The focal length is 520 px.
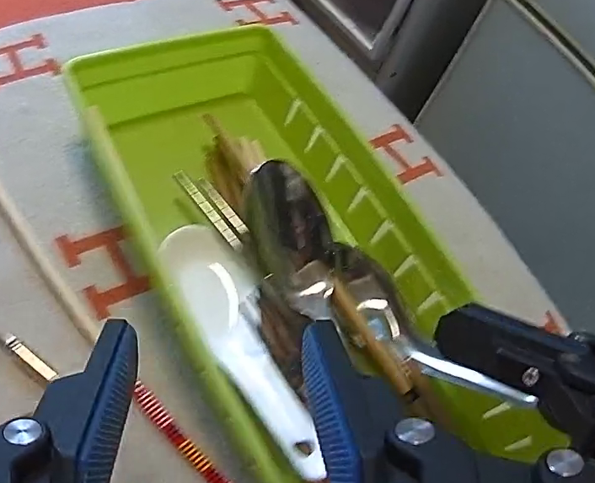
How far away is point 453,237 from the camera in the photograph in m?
0.292

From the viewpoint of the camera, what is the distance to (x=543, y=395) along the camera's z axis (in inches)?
5.13

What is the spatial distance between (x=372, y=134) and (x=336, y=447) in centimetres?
25.0

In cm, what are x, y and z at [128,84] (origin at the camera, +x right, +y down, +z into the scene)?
(-8.4, -7.8, 24.1)

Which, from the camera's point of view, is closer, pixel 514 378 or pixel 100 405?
pixel 100 405

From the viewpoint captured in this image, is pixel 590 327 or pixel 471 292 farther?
pixel 590 327

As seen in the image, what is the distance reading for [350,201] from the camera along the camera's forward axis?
0.850 feet

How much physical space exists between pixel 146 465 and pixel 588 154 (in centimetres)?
57.5

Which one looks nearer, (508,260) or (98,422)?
(98,422)

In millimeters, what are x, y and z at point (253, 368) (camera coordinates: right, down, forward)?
(-17, 50, 200)

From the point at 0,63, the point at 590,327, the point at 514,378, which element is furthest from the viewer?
the point at 590,327

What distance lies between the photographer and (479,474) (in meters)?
0.080

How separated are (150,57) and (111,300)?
0.395 ft

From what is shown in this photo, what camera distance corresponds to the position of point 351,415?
91 millimetres

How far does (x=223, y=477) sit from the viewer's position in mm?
190

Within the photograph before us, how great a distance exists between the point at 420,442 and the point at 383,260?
0.571ft

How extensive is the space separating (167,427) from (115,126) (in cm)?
15.5

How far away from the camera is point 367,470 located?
0.079 m

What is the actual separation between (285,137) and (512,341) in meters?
0.178

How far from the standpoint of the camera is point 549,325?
0.922 ft

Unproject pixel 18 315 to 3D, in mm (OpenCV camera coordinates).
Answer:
(-116, 34, 195)

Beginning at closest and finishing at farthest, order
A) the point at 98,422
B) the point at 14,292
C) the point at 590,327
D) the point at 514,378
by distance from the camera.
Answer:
1. the point at 98,422
2. the point at 514,378
3. the point at 14,292
4. the point at 590,327

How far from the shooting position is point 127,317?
0.212 meters
